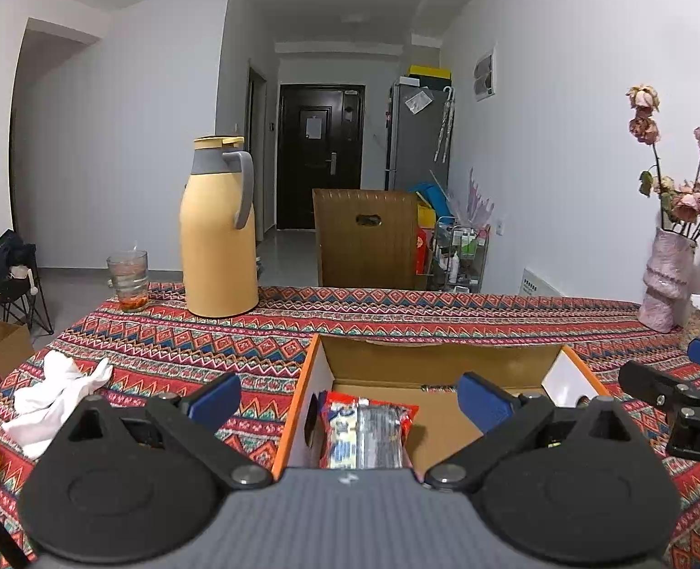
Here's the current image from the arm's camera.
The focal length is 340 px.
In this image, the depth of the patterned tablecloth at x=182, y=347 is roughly 467 mm.
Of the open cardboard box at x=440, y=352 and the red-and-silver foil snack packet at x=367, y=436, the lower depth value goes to the red-and-silver foil snack packet.
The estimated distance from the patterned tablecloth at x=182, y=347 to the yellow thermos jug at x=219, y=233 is 192 mm.
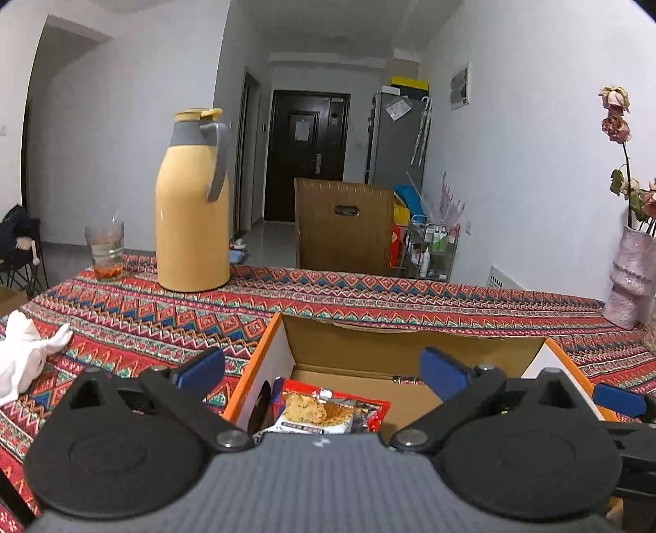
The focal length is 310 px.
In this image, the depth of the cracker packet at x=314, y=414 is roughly 178 mm.
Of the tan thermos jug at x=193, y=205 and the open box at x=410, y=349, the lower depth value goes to the open box.
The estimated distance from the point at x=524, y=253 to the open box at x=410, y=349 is 1201 mm.
